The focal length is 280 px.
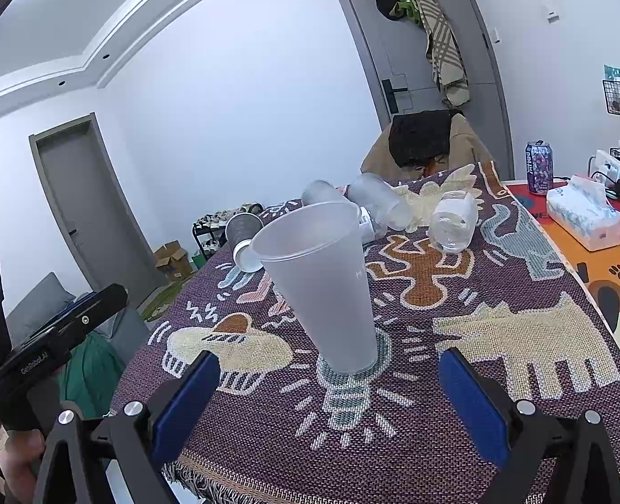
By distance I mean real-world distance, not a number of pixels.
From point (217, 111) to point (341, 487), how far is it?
2.271 metres

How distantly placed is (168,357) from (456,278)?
0.431 meters

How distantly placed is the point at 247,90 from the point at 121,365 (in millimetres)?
1987

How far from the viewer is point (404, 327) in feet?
0.923

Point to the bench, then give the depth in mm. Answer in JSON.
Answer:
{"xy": [388, 469], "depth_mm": 154}

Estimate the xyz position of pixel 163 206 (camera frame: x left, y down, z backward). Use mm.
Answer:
(1467, -466, -2469)

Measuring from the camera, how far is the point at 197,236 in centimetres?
234.5

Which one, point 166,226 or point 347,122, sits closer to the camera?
point 347,122

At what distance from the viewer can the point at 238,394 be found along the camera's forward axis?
0.272m

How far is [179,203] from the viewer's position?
7.877 ft

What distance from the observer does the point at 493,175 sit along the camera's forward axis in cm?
52.0

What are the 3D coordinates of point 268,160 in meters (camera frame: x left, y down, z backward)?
(0.319, -0.691, -1.999)

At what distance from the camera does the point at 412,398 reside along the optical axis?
20.6 cm

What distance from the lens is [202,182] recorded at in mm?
2229

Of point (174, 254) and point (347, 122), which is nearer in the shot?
point (347, 122)

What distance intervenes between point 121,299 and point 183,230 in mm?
2660

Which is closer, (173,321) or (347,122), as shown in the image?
(173,321)

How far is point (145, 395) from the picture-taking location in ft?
0.990
